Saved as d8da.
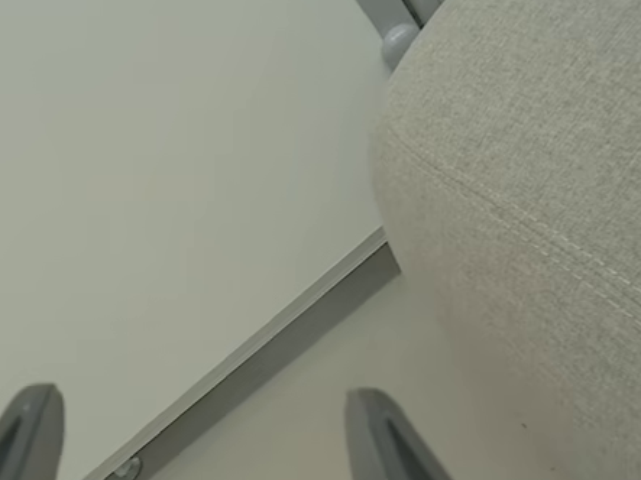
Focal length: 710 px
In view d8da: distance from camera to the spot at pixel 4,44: 62.1 centimetres
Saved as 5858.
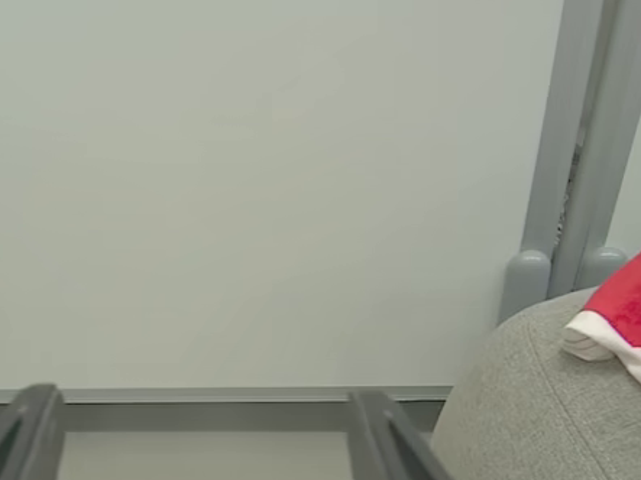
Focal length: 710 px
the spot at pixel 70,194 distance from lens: 69.0 centimetres
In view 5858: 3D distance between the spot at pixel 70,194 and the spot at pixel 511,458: 49.5 centimetres
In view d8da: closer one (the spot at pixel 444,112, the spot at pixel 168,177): The spot at pixel 444,112
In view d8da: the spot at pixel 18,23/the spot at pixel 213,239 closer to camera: The spot at pixel 18,23
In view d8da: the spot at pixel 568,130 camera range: 30.3 centimetres
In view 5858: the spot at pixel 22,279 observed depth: 72.2 centimetres
